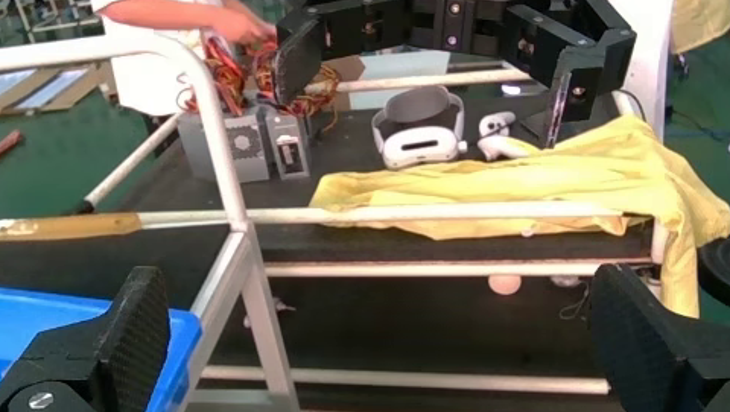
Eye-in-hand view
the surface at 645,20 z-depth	191 centimetres.
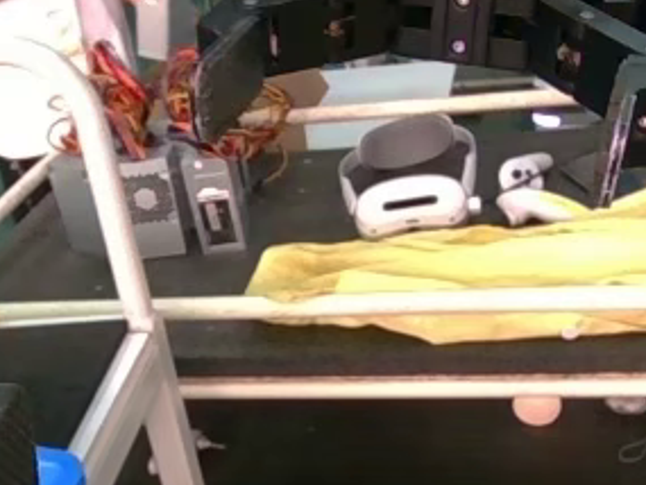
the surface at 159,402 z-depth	82 centimetres.
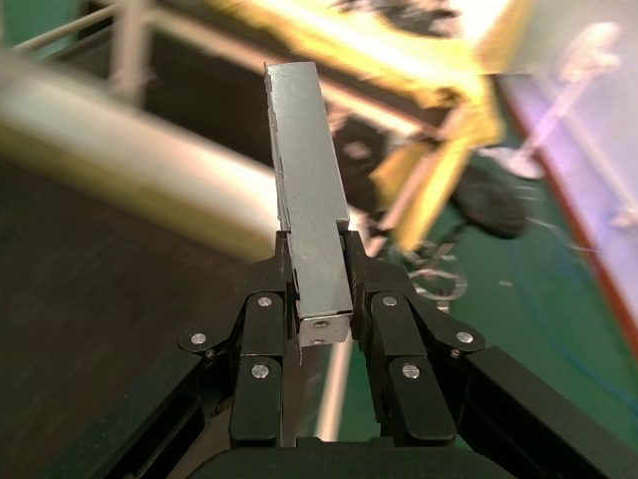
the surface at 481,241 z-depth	205 centimetres.
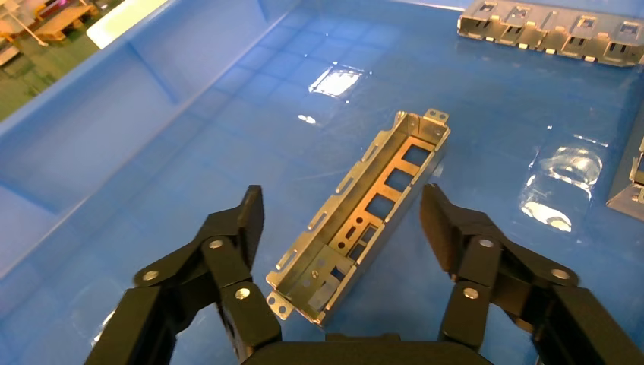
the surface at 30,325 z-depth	20 centimetres.
